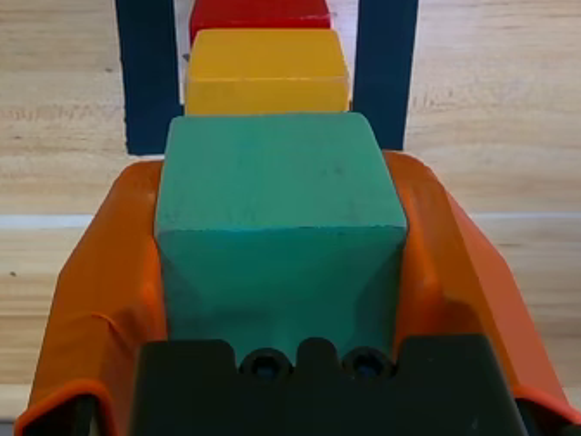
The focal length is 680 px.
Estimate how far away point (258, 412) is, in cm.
7.2
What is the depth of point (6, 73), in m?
0.243
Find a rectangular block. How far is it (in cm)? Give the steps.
Position in the image: (242, 70)
Opposite edges: (189, 72), (346, 72)
Apparent size = 346 − 189 = 157 px
Physical size ≈ 3.7 cm
Distance = focal length × physical size ÷ apparent size = 680 × 3.7 ÷ 157 = 16.0 cm
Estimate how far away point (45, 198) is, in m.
0.266
